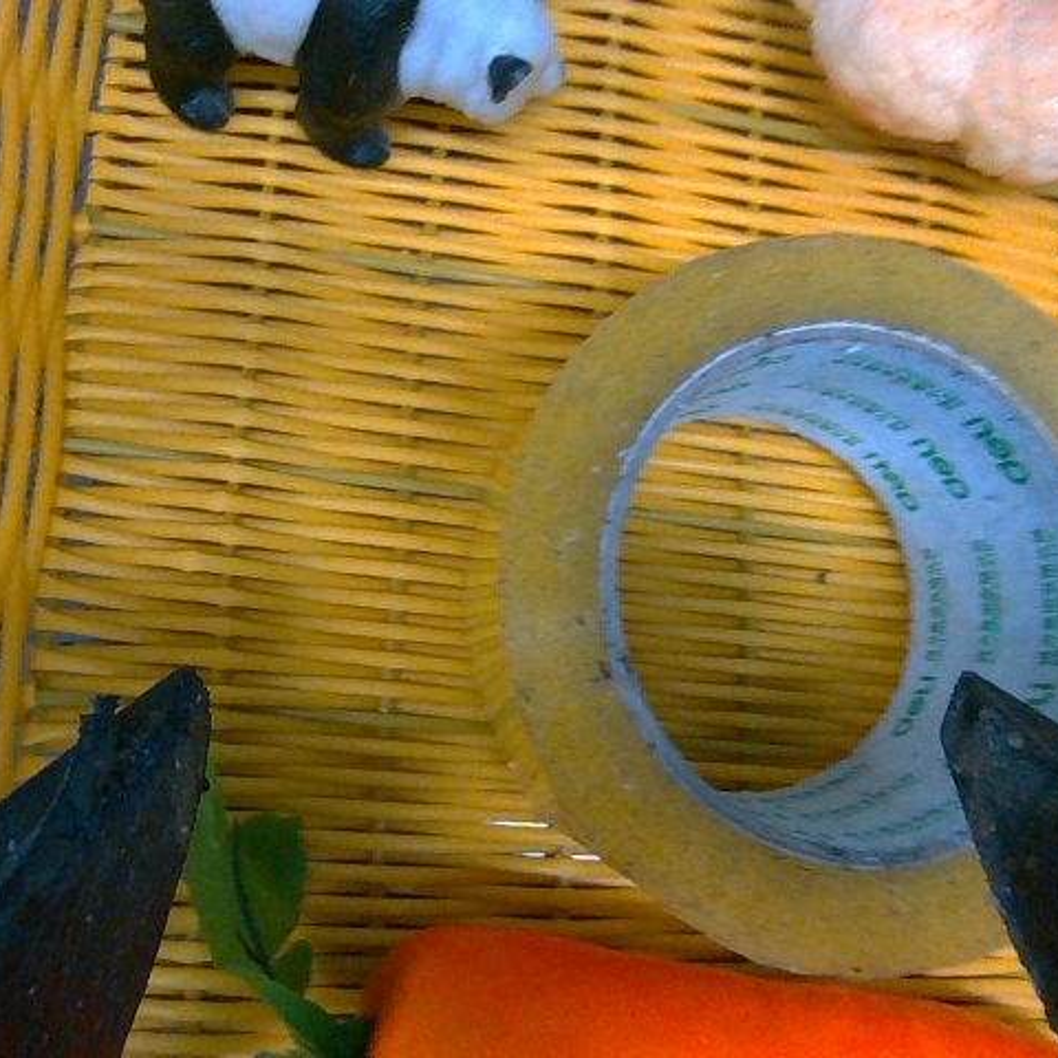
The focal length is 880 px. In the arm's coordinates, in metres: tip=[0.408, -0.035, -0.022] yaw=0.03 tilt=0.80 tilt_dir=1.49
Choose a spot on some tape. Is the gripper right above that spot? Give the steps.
Tape: at (1003, 457)
Where the gripper would land: (543, 715)
Offset right in the image ≈ 0.078 m
Offset up in the image ≈ 0.044 m
Image right, in the arm's axes = (cos(yaw), sin(yaw)) = (cos(0.03), sin(0.03)) = (1.000, 0.030)
Image up, in the arm's axes = (-sin(yaw), cos(yaw)) = (-0.030, 1.000)
Move = offset right · image right + offset up · image up = 0.078 · (1.000, 0.030) + 0.044 · (-0.030, 1.000) = (0.077, 0.046) m
Goal = tip + move = (0.408, -0.035) + (0.077, 0.046) = (0.485, 0.011) m
Distance to move = √(0.077² + 0.046²) = 0.090 m
Lined up (within 0.02 m)? 0.090 ≥ 0.02, so no
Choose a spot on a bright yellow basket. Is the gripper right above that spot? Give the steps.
Bright yellow basket: at (150, 395)
Where the gripper would land: (543, 715)
Offset right in the image ≈ -0.068 m
Offset up in the image ≈ 0.061 m
Image right, in the arm's axes = (cos(yaw), sin(yaw)) = (cos(0.03), sin(0.03)) = (1.000, 0.030)
Image up, in the arm's axes = (-sin(yaw), cos(yaw)) = (-0.030, 1.000)
Move = offset right · image right + offset up · image up = -0.068 · (1.000, 0.030) + 0.061 · (-0.030, 1.000) = (-0.070, 0.059) m
Goal = tip + move = (0.408, -0.035) + (-0.070, 0.059) = (0.338, 0.024) m
Distance to move = √((-0.070)² + 0.059²) = 0.092 m
Lined up (within 0.02 m)? 0.092 ≥ 0.02, so no
